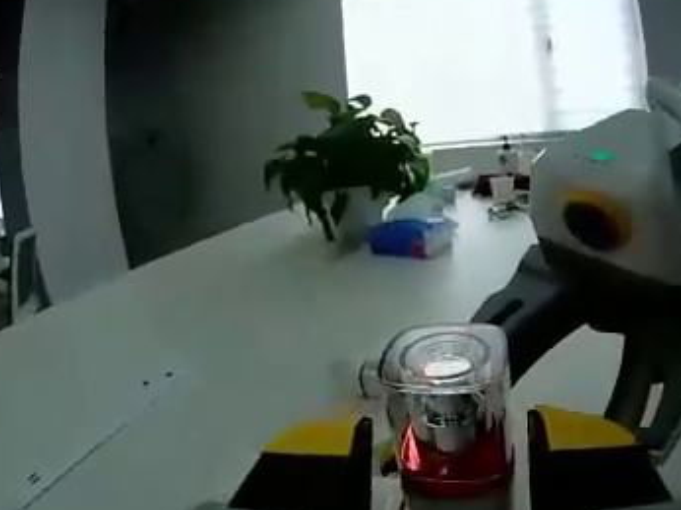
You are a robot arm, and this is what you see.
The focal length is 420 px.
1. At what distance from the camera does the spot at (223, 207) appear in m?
3.14 metres
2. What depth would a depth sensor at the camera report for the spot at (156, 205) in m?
3.46 metres
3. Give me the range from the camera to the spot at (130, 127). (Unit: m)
3.44 metres
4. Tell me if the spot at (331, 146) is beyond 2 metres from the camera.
No
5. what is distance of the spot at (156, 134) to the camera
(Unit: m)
3.29 metres
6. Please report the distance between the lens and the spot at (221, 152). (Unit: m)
3.01 metres
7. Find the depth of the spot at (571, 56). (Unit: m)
1.89 metres
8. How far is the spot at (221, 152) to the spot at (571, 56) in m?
2.49 metres
